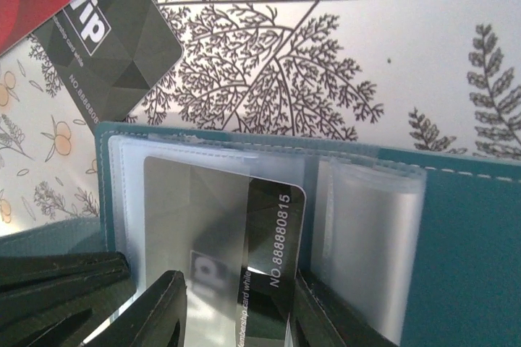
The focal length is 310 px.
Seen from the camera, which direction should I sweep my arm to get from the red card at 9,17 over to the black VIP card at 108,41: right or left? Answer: Right.
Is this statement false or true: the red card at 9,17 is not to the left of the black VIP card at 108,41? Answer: False.
